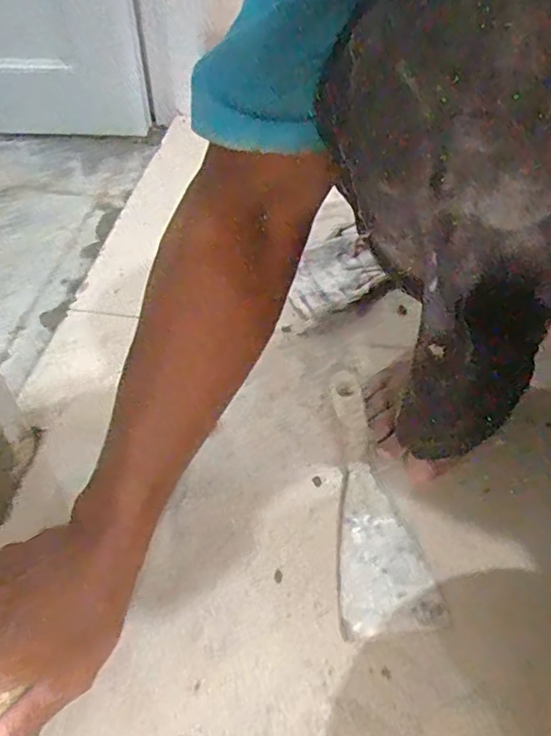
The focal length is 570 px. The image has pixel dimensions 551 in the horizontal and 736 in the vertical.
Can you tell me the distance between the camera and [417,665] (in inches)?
14.74

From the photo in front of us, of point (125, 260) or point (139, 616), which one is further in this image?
point (125, 260)

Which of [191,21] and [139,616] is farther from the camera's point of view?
[191,21]

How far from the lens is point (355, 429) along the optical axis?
1.533 feet

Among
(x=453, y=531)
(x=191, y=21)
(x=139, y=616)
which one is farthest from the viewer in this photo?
(x=191, y=21)

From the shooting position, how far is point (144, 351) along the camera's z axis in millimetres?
344

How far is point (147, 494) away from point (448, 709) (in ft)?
0.75

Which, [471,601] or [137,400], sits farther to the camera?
[471,601]

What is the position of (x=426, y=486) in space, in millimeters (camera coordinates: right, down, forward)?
(118, 92, 450)

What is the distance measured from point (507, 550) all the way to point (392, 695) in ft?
0.44

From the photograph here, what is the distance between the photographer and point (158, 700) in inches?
14.05

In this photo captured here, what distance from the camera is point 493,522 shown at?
439 mm

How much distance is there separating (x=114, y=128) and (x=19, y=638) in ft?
3.22

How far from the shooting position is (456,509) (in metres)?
0.44

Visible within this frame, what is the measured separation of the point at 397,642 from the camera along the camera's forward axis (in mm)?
382

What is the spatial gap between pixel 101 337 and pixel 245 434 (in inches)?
7.14

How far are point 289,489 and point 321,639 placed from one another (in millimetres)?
112

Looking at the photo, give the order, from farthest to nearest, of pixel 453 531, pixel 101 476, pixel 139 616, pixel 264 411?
1. pixel 264 411
2. pixel 453 531
3. pixel 139 616
4. pixel 101 476

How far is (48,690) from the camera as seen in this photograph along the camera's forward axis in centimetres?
31.4

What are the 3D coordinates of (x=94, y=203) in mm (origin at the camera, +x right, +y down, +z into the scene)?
(-245, -223, 750)

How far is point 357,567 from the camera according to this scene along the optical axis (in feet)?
1.34

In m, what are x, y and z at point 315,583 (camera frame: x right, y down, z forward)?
(0.028, 0.151, 0.404)

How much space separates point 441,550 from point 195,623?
0.598 feet
